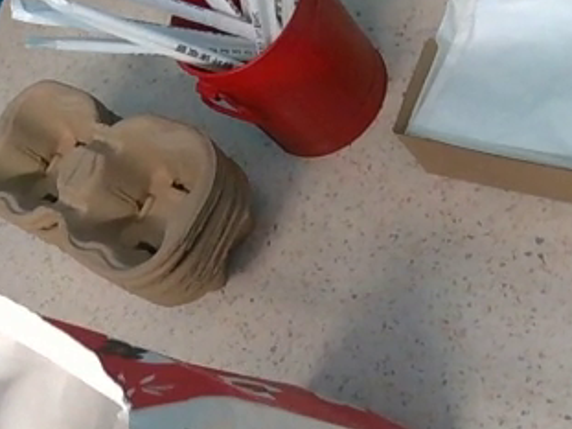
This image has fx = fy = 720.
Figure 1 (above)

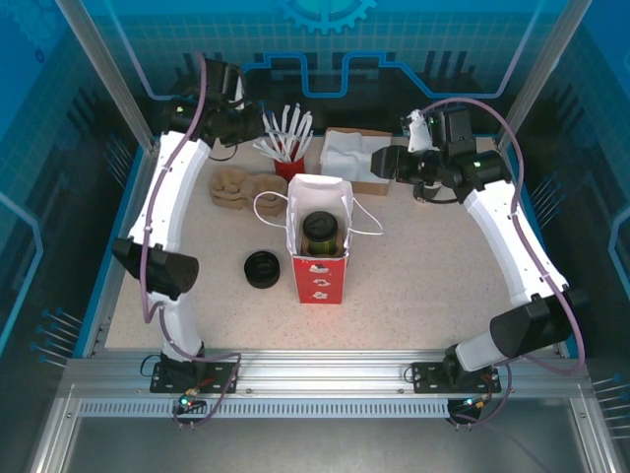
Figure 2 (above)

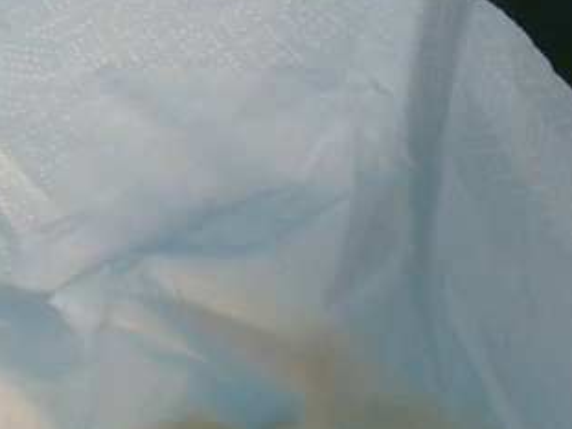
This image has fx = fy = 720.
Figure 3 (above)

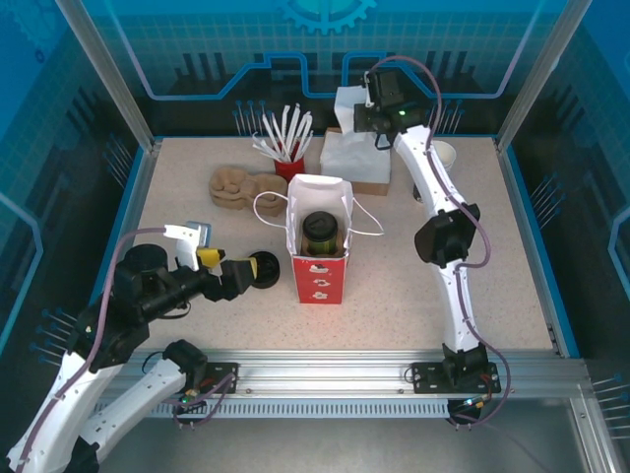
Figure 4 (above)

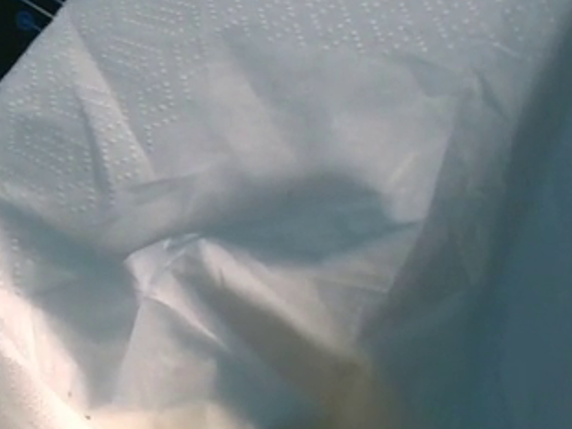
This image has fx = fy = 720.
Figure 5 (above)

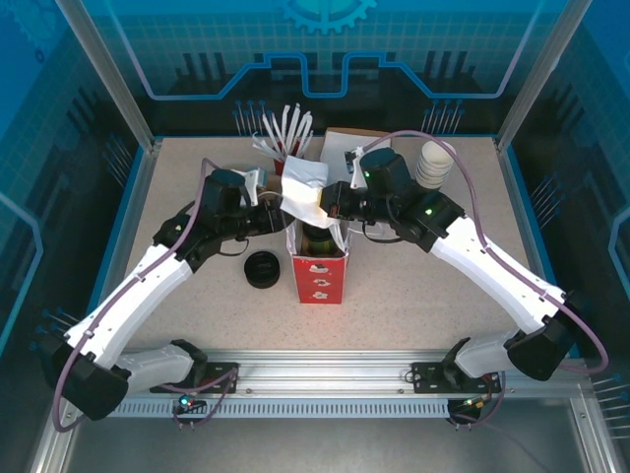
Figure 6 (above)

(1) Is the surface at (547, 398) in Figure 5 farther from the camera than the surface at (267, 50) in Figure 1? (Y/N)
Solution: N
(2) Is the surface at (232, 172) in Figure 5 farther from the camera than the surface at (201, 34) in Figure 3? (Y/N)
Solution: N
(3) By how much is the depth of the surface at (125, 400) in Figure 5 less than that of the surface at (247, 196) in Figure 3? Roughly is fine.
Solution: 2 centimetres
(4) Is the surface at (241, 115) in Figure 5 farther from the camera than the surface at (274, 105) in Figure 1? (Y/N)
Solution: N
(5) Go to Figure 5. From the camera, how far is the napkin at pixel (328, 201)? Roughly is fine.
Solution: 10 centimetres
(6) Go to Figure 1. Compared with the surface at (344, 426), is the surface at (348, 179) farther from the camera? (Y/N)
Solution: Y
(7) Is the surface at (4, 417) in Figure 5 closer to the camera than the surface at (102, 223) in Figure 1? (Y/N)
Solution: Y
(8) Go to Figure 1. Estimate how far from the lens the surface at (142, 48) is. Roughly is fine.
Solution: 41 centimetres
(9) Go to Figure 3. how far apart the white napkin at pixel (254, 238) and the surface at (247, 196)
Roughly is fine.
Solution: 1 centimetre
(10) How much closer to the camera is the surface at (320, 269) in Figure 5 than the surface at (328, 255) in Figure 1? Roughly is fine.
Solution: 38 centimetres
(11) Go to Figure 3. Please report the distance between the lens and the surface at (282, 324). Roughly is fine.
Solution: 9 centimetres
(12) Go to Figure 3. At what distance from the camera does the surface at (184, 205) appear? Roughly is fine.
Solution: 11 centimetres
